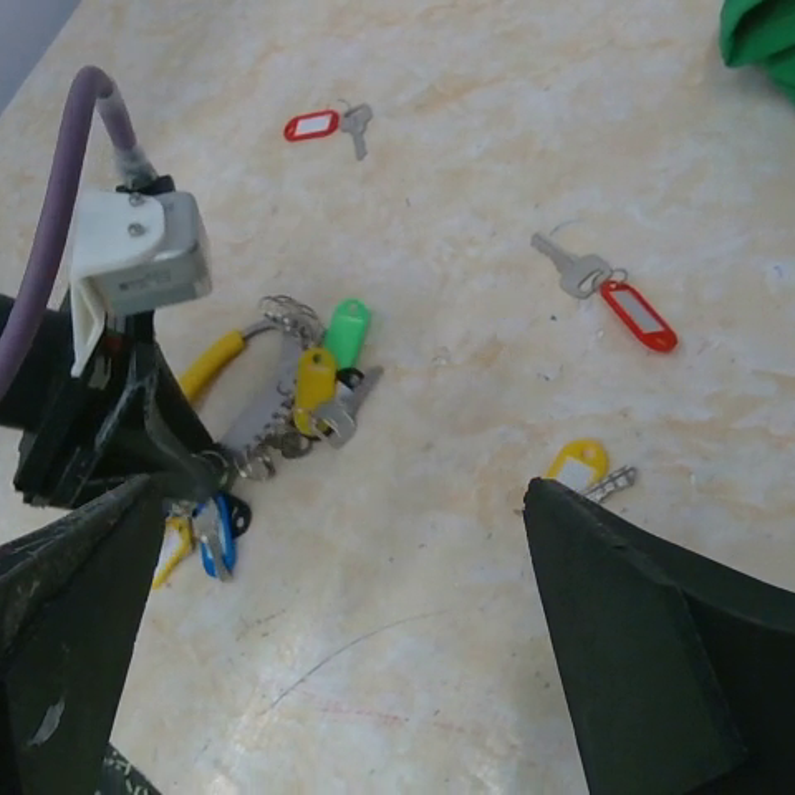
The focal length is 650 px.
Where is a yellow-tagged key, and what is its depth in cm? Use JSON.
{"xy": [580, 464], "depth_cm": 30.1}
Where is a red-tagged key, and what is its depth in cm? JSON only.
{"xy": [626, 302], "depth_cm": 31.6}
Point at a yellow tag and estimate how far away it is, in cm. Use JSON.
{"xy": [178, 542], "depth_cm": 37.8}
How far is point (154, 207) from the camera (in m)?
0.237
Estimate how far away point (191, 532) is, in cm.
37.3
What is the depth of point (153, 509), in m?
0.140
